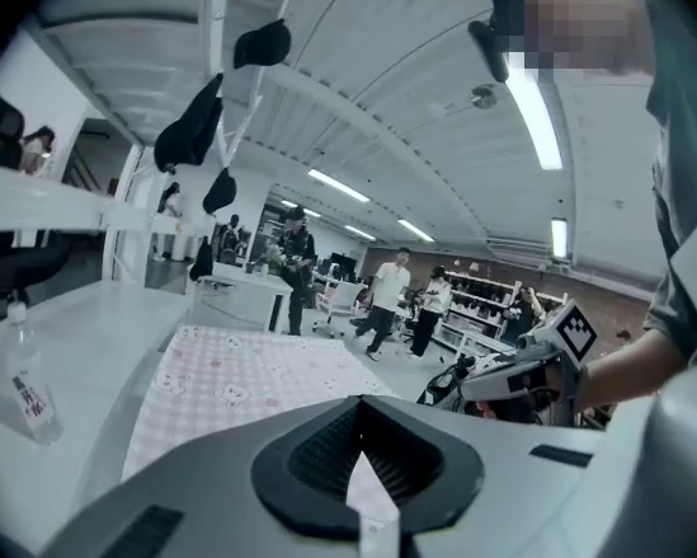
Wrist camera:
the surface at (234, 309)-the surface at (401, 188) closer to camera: the surface at (234, 309)
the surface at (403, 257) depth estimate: 2.6 meters
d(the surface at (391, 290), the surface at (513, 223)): 2.6 meters
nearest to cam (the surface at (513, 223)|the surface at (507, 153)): the surface at (507, 153)
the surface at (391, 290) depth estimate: 2.5 meters
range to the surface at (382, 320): 2.6 meters
